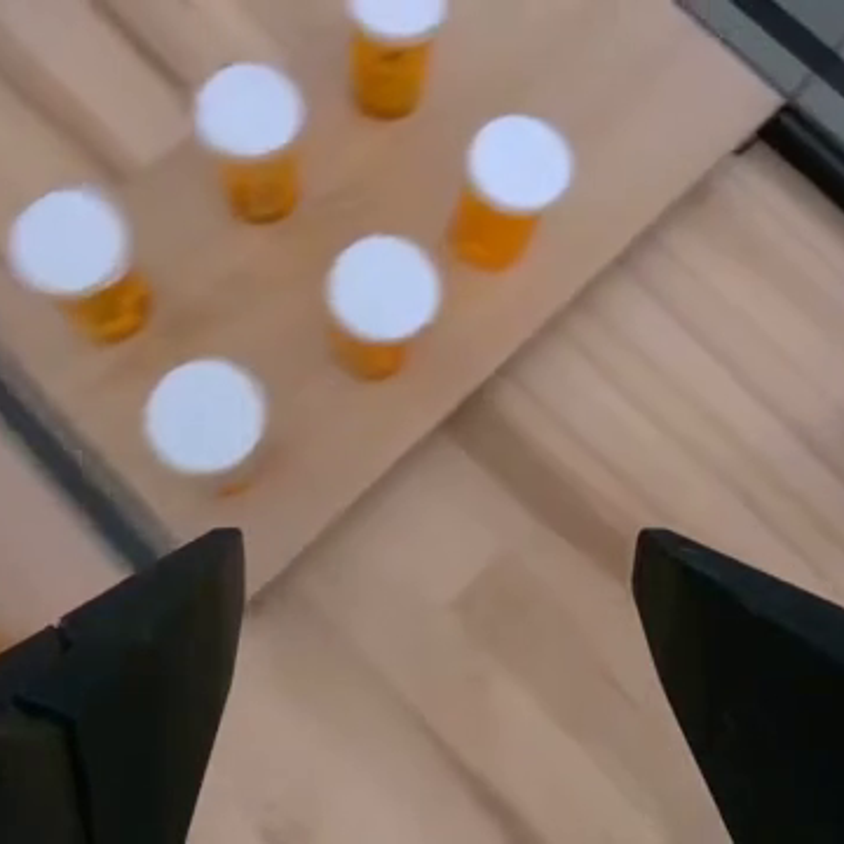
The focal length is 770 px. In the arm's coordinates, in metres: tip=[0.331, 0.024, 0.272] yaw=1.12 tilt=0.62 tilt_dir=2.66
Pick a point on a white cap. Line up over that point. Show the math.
White cap: at (519, 162)
Where the gripper would land: (388, 606)
Error right in the picture ≈ 0.054 m
Error up in the picture ≈ 0.183 m
Picture right, in the arm's axes = (cos(yaw), sin(yaw)) = (cos(1.12), sin(1.12)) = (0.436, 0.900)
Picture up, in the arm's axes = (-sin(yaw), cos(yaw)) = (-0.900, 0.436)
Move = error right × picture right + error up × picture up = 0.054 × (0.436, 0.900) + 0.183 × (-0.900, 0.436) = (-0.141, 0.128) m
New position = tip + move = (0.331, 0.024) + (-0.141, 0.128) = (0.190, 0.152) m
Length of the move = √((-0.141)² + 0.128²) = 0.190 m
Lined up before the move (within 0.02 m)? 0.190 ≥ 0.02, so no
